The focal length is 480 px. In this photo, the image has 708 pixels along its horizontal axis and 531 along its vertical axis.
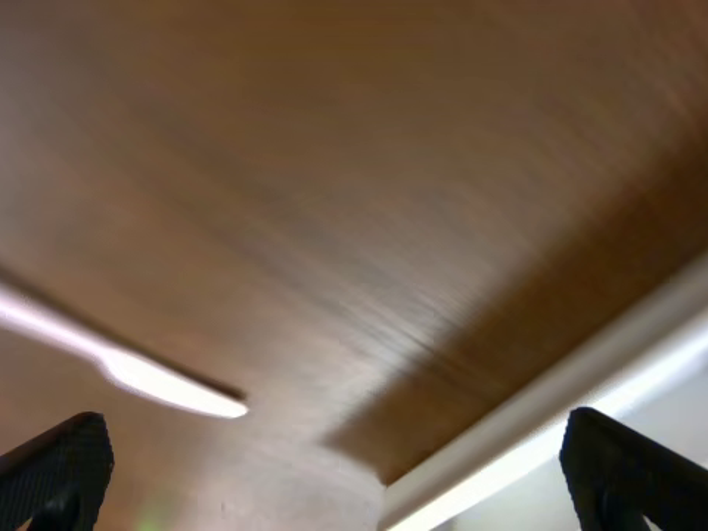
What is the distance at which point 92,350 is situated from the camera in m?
0.24

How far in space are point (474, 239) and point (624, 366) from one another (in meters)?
0.09

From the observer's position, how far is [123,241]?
20.9 centimetres

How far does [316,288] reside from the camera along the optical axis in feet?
0.75

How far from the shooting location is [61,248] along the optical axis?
0.21m

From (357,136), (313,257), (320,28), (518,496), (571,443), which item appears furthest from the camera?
(518,496)

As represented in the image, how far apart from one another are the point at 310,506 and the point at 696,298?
26.2 cm

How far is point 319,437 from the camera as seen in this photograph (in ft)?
0.94

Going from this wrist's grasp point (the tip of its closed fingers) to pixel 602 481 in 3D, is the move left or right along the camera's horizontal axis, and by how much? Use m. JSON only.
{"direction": "right", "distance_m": 0.047}

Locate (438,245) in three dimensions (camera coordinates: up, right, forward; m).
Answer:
(0.009, 0.039, 0.222)

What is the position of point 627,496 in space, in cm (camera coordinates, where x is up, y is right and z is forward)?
(-3.7, 4.4, 7.7)

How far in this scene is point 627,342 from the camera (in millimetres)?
224

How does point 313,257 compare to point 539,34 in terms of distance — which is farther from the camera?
point 313,257

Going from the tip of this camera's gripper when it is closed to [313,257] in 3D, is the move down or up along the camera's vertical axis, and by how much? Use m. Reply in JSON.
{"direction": "up", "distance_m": 0.038}

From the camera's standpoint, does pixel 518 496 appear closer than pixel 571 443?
No

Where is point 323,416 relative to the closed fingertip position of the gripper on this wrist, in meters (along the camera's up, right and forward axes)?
(-0.054, -0.014, 0.184)

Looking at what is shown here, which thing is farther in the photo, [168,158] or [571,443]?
[168,158]

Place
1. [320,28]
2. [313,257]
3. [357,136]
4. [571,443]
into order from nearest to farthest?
1. [571,443]
2. [320,28]
3. [357,136]
4. [313,257]

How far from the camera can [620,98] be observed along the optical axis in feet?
0.63

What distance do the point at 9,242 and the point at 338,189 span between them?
0.15 meters

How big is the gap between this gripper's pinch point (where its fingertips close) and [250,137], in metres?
0.13

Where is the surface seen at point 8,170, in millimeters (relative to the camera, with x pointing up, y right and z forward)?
(38, -140, 188)

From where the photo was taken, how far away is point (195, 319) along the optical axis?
23.5 centimetres

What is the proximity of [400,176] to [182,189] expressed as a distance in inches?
3.60

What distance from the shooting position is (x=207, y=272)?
221 millimetres

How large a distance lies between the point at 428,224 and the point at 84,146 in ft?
0.48

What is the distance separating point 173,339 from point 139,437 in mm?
83
